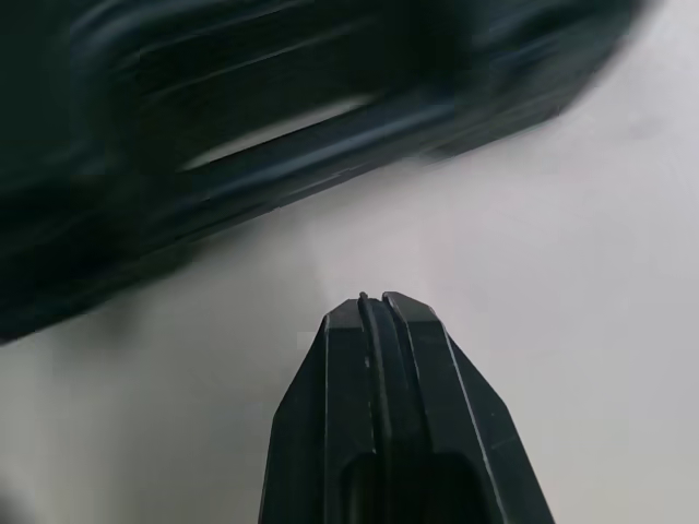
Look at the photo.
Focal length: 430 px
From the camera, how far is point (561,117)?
about 168 mm

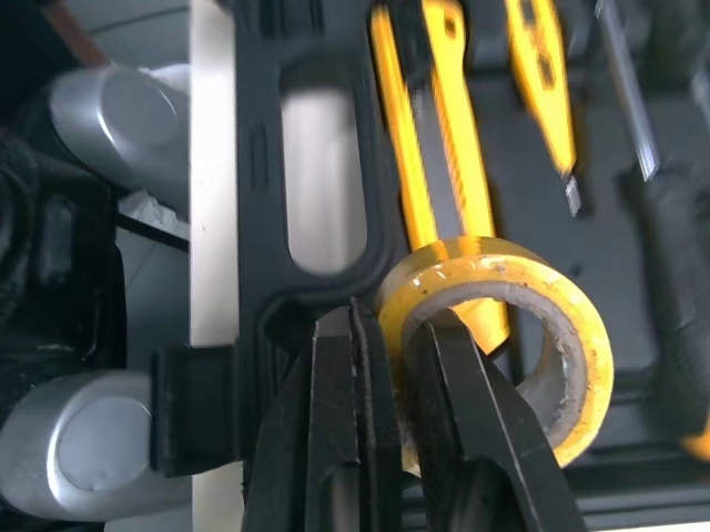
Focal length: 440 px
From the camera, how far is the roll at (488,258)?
about 75 mm

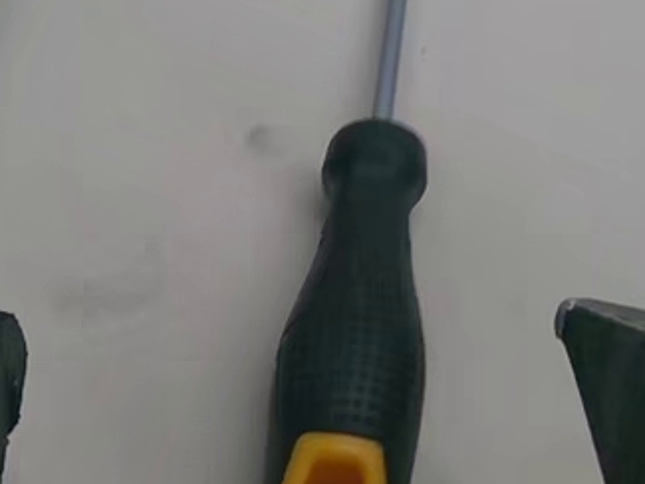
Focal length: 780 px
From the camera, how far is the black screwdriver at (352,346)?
about 138 mm

